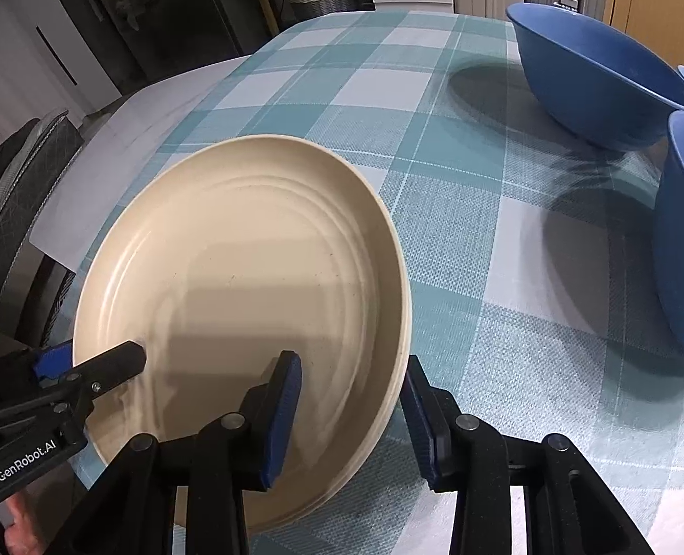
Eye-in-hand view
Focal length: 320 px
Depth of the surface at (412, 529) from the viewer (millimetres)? 102 mm
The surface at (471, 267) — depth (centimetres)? 15.3 cm
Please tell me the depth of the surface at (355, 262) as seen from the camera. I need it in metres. 0.136 m
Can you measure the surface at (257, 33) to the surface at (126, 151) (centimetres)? 138.9 cm
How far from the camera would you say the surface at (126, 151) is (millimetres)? 506 mm
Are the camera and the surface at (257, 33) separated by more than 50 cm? yes
